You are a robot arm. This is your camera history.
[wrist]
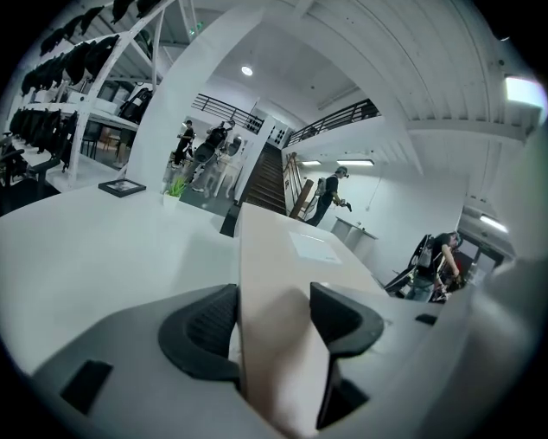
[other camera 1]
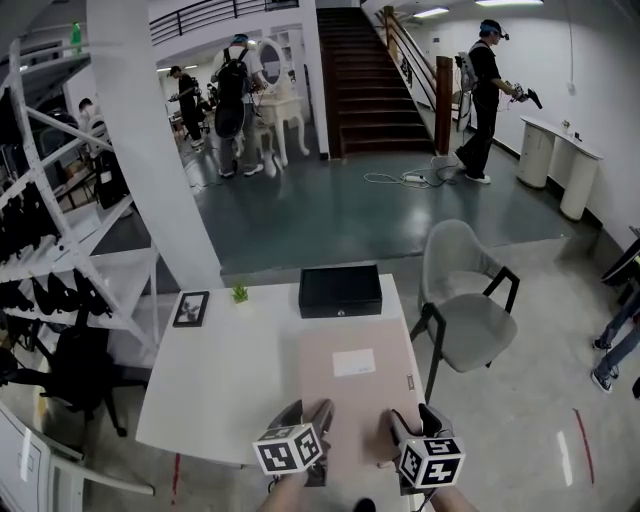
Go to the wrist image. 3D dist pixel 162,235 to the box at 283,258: 31.6 centimetres
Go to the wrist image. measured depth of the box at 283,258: 12.1 centimetres
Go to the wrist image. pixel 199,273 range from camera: 23.5 centimetres
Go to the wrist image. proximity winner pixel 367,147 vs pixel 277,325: pixel 277,325
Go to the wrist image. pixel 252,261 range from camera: 10.9 centimetres
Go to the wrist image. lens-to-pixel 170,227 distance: 30.6 centimetres
